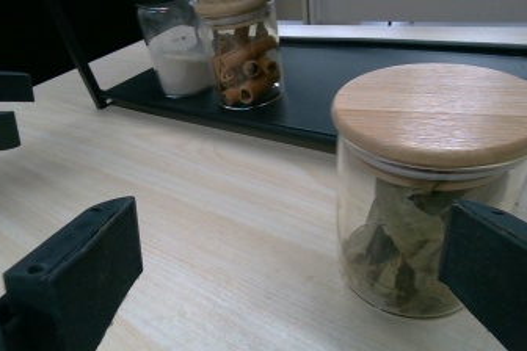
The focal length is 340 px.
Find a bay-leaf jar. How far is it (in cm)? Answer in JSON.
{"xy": [443, 124], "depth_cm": 10.9}
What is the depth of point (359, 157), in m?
0.108
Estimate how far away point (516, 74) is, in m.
0.284
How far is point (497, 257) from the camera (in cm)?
7.5
